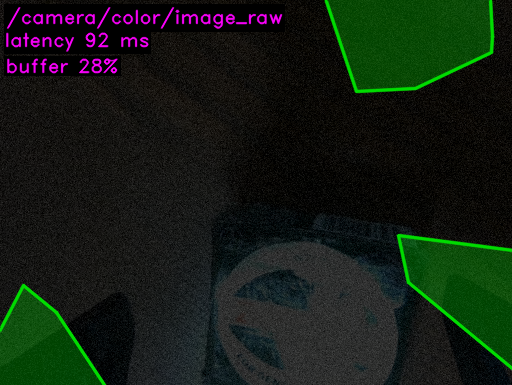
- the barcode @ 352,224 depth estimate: 11.2 cm
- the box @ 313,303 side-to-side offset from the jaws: Right: 1.1 cm
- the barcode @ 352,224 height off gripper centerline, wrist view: Up: 1.4 cm
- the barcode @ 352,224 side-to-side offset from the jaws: Right: 2.4 cm
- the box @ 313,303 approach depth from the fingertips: 1.0 cm
